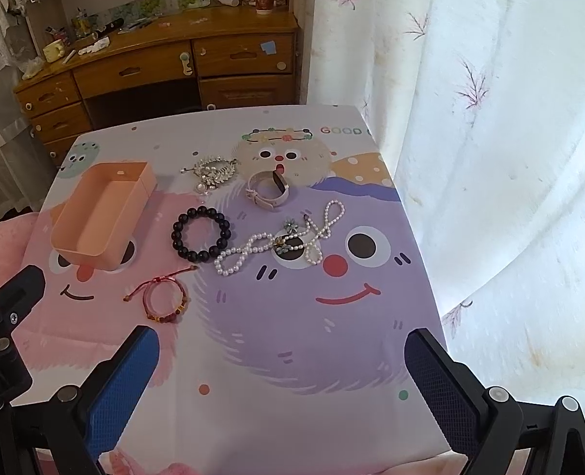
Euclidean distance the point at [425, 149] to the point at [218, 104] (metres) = 0.880
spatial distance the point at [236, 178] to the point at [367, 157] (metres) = 0.237
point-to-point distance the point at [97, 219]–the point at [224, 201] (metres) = 0.225
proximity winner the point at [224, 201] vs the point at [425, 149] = point at [425, 149]
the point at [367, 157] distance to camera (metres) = 0.519
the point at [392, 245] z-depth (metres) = 0.413
